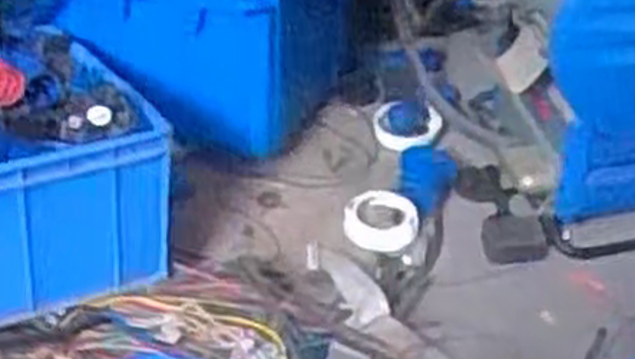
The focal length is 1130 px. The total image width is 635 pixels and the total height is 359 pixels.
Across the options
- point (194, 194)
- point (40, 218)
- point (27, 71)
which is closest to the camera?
point (40, 218)

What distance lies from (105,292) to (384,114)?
0.623 metres

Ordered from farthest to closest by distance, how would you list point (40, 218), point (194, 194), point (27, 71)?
1. point (194, 194)
2. point (27, 71)
3. point (40, 218)

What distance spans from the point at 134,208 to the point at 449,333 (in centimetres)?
45.9

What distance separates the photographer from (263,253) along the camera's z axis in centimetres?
158.5

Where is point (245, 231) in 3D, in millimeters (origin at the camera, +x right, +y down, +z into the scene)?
(-103, 75, 1618)

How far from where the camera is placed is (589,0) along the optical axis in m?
1.410

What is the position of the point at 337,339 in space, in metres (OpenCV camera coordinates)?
(0.026, 0.209, 1.476)

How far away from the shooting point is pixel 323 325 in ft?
4.900

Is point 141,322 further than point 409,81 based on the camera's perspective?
No

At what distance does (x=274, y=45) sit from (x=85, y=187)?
365 mm

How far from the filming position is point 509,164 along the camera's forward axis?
1721 millimetres

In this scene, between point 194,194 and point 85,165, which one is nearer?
point 85,165

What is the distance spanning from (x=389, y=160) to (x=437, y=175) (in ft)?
0.254

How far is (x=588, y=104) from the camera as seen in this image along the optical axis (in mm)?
1561

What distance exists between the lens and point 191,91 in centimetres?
158.1

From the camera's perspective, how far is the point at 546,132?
5.455 feet

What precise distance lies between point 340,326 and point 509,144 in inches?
16.72

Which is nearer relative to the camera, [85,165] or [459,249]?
[85,165]

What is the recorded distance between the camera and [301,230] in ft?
5.333

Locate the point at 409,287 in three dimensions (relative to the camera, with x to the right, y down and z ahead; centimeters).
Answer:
(12.8, 15.1, 158.8)

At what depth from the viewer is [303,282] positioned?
1.533 metres

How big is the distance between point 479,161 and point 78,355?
696 millimetres
